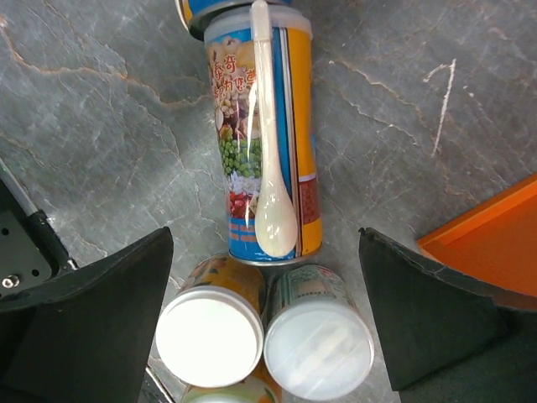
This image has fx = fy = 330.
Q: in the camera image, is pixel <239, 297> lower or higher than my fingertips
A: In the camera image, pixel <239, 297> appears lower than the fingertips.
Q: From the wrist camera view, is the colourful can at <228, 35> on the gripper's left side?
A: yes
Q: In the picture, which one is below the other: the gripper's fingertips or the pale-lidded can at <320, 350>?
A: In the picture, the pale-lidded can at <320, 350> is below the gripper's fingertips.
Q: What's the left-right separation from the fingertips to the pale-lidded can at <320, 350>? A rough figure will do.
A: Roughly 0.03 meters to the right.
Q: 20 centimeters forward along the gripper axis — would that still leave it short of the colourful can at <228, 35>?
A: no
